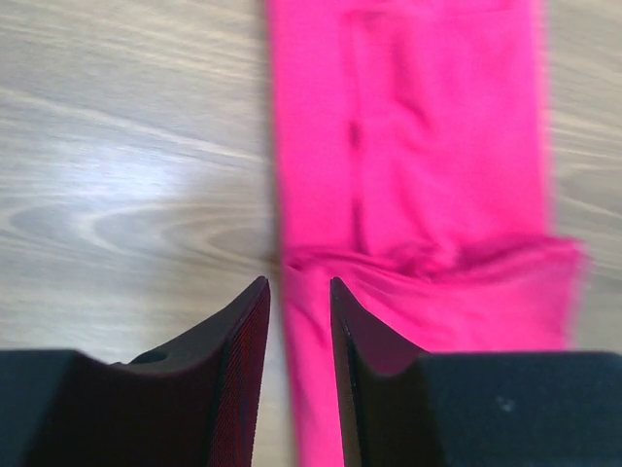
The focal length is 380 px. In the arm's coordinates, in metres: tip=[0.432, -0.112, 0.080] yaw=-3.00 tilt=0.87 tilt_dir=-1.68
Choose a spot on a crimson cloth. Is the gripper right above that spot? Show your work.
Crimson cloth: pixel (413, 164)
Where the gripper would land: (267, 259)
Offset right in the image ≈ 0.093 m
Offset up in the image ≈ 0.058 m
Image right, in the arm's axes = (cos(yaw), sin(yaw)) = (cos(-3.00), sin(-3.00)) = (-0.990, -0.141)
Image up, in the arm's axes = (-sin(yaw), cos(yaw)) = (0.141, -0.990)
Move = offset right · image right + offset up · image up = 0.093 · (-0.990, -0.141) + 0.058 · (0.141, -0.990) = (-0.084, -0.071) m
Target = tip + move = (0.432, -0.112) + (-0.084, -0.071) = (0.348, -0.183) m
Length of the move = √((-0.084)² + (-0.071)²) = 0.110 m
Lined up (within 0.02 m)? 0.110 ≥ 0.02, so no
